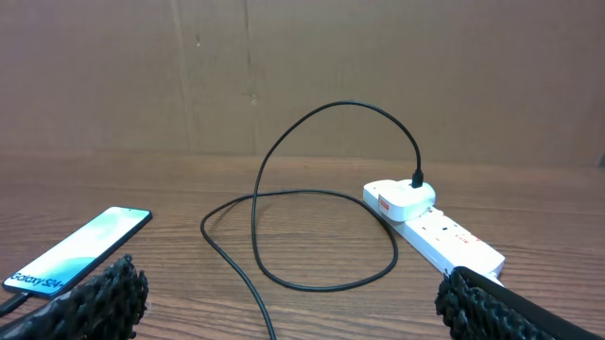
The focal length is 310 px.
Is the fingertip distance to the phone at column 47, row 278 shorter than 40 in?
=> yep
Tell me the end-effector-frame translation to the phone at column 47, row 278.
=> left: 11.0 in, down: 7.0 in, forward: 7.1 in
